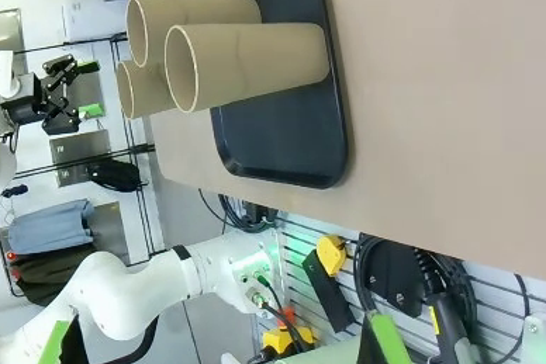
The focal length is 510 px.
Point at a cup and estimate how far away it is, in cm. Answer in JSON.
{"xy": [220, 65], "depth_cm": 45.6}
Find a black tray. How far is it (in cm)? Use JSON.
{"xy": [286, 138], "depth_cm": 64.5}
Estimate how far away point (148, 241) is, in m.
4.57
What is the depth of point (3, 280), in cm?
411.8
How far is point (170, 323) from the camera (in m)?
4.61
